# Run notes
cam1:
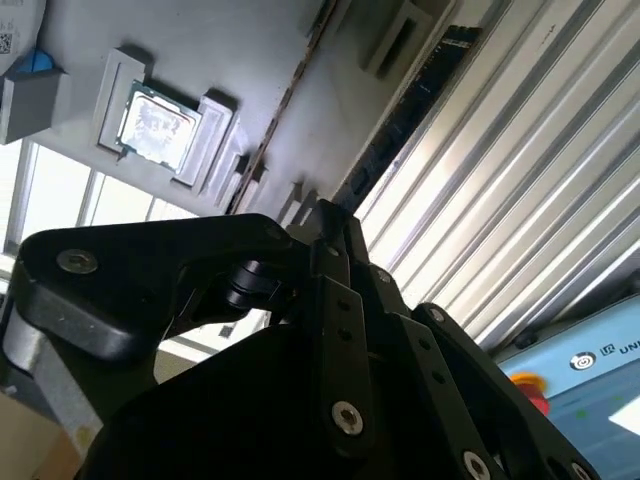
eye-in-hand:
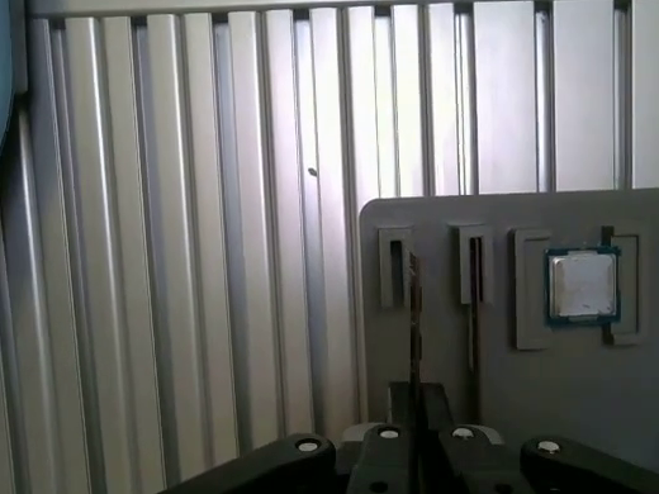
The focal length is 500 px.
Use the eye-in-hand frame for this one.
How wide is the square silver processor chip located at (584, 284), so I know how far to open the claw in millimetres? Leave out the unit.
34
